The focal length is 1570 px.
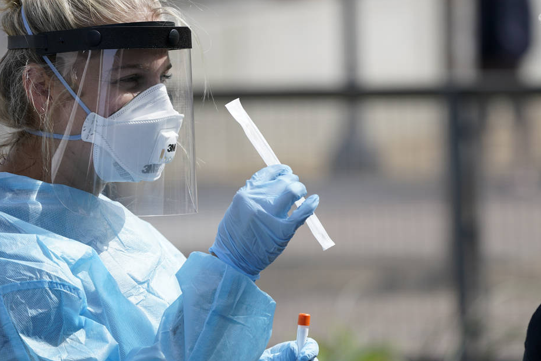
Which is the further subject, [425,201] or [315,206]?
[425,201]

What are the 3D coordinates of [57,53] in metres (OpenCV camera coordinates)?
(-0.52, -0.31, 3.85)

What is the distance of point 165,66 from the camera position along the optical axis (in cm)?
407

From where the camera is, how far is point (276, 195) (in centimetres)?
362

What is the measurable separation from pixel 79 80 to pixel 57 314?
2.32 ft

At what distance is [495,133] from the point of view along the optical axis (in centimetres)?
919

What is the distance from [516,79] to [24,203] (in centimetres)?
608

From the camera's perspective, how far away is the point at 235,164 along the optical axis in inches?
377

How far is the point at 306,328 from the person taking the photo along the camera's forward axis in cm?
406

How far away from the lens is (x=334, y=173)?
971cm

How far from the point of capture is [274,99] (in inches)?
366

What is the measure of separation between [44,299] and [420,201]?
20.5 feet

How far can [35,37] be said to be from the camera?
3859mm

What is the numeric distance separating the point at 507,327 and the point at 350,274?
4.13ft

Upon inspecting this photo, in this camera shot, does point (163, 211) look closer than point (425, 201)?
Yes

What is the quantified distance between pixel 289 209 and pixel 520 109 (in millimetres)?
5780

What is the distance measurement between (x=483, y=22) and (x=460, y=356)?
4.75 meters

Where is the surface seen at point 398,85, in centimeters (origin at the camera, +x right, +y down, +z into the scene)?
(76, -56, 936)

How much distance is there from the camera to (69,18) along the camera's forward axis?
3852mm

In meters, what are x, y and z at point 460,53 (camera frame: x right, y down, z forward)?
(1.32, -0.88, 10.92)

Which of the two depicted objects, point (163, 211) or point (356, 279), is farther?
point (356, 279)
